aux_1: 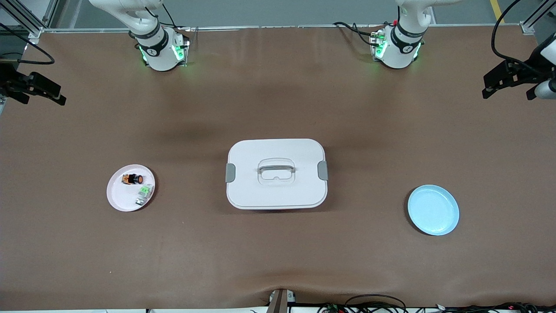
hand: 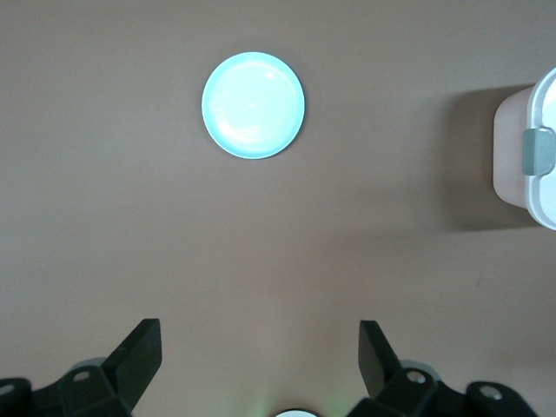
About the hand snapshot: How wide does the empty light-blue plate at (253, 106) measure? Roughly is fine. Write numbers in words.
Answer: nineteen centimetres
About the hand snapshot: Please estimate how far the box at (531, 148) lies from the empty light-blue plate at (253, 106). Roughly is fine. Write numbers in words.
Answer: forty-four centimetres
